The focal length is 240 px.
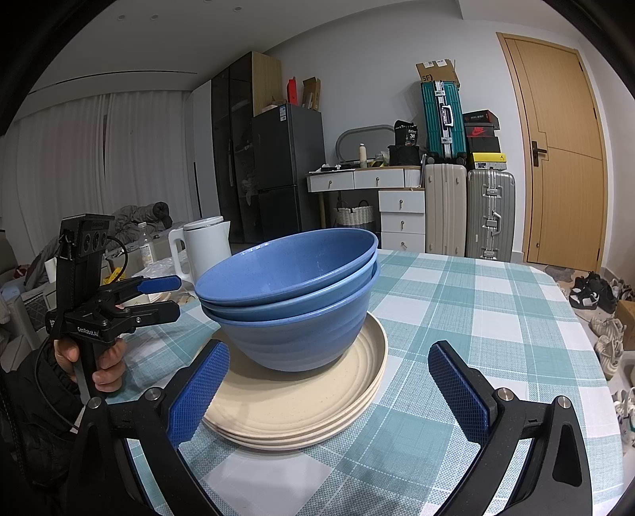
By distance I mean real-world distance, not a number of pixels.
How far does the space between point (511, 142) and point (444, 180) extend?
882 mm

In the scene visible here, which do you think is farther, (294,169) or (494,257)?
(294,169)

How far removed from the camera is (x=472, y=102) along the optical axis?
1392 mm

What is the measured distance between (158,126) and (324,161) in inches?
97.48

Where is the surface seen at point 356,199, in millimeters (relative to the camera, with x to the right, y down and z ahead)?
(242, -660, 2050)

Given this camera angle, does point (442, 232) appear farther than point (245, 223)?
No

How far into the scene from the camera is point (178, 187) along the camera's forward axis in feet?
9.14

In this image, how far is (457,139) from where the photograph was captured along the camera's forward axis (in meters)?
1.32

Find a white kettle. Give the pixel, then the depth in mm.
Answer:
(203, 246), 645 mm

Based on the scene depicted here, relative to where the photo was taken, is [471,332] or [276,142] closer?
[471,332]

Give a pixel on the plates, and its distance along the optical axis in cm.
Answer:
(302, 413), 18.4 cm

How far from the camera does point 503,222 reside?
4.196 ft

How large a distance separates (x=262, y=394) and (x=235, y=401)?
0.03 metres

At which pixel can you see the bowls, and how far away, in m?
(294,302), 0.146 m

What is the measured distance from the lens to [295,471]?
141 mm

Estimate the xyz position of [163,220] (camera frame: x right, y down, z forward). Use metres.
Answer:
(-1.355, -0.447, 1.627)

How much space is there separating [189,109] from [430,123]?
3297 mm

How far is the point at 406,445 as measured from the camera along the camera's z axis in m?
0.15

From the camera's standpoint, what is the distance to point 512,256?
170.1 cm

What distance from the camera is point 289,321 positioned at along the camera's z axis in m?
0.15
